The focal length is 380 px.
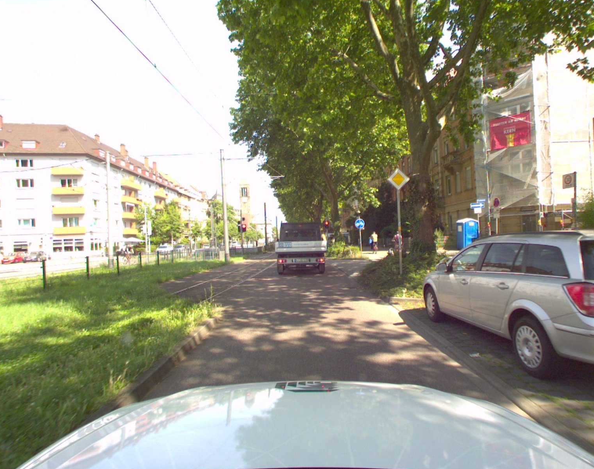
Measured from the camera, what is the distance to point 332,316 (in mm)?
7259

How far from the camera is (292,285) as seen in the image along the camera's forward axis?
12.5m

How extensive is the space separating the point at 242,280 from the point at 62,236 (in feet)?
173

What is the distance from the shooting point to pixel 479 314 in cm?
493

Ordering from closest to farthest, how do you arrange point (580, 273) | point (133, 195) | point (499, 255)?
point (580, 273)
point (499, 255)
point (133, 195)

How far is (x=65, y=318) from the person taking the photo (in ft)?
24.2

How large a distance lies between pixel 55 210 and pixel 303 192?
39261 mm

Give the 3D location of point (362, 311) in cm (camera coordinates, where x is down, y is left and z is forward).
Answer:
(153, -133, 766)

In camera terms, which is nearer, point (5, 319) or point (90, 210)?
point (5, 319)

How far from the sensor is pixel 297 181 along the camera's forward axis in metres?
33.7

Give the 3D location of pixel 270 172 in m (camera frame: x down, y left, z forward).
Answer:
(-5.06, 2.12, 31.26)

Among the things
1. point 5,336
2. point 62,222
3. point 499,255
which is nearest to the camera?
point 499,255

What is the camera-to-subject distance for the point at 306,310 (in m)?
7.96

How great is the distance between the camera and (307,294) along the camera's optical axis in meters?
10.3

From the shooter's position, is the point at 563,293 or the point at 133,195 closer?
the point at 563,293

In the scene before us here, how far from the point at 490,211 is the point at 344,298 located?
21.2 meters

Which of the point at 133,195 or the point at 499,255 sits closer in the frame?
the point at 499,255

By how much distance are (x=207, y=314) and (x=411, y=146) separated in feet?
26.0

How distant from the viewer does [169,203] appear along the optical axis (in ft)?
260

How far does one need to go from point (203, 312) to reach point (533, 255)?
5.23 meters

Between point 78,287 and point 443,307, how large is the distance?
12091mm

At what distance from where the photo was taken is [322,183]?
37138 millimetres

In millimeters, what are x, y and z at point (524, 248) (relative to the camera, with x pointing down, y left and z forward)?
(152, -2567, 4252)
